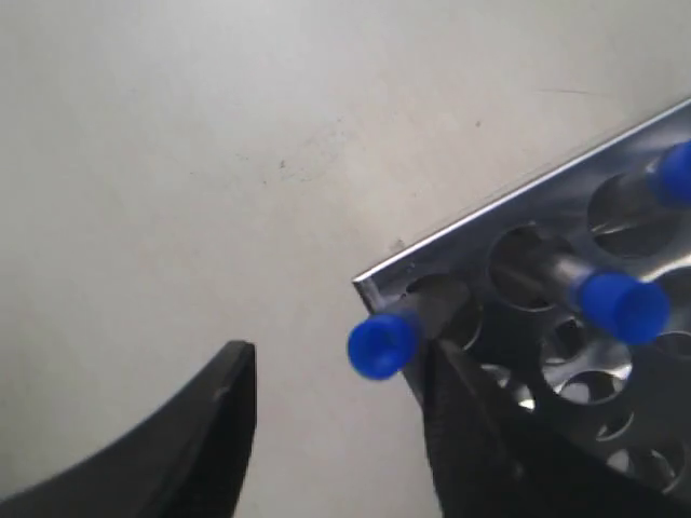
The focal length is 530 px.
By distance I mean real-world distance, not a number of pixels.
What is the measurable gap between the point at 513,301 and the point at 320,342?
0.112 meters

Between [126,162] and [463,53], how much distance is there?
153mm

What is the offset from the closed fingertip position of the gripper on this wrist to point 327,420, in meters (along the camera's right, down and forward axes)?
(-0.007, 0.046, 0.108)

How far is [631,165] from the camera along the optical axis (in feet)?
0.418

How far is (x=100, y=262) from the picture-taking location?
244 millimetres

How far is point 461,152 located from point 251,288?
0.106 meters

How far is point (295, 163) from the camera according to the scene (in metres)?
0.228

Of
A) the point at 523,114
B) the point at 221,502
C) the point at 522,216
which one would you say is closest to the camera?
the point at 221,502

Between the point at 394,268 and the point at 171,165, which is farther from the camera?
the point at 171,165

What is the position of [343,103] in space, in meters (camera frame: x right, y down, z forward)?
(0.000, -0.057, 0.224)

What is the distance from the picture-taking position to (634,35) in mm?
204

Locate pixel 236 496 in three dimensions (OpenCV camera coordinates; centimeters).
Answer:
(-2.1, 5.1, 10.6)

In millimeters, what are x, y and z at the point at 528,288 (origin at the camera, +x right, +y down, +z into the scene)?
(46, 13, 135)

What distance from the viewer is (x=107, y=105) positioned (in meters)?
0.242

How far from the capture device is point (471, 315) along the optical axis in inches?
5.33

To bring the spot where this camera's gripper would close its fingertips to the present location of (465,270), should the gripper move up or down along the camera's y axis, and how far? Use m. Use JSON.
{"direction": "up", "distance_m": 0.024}

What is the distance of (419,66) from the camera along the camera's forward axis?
21.8 centimetres

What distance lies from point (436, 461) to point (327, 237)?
130 millimetres

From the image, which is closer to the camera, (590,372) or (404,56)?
(590,372)

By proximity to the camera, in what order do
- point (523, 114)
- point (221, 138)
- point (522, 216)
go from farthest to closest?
1. point (221, 138)
2. point (523, 114)
3. point (522, 216)

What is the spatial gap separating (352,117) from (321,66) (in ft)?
0.083

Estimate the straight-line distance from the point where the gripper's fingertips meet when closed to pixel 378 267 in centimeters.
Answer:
3.1

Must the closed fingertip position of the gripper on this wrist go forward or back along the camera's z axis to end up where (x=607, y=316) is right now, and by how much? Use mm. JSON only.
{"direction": "back", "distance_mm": 23}

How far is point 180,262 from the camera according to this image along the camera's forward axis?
0.237 metres

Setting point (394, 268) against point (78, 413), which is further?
point (78, 413)

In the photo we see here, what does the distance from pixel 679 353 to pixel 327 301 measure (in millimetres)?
131

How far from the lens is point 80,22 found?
243 mm
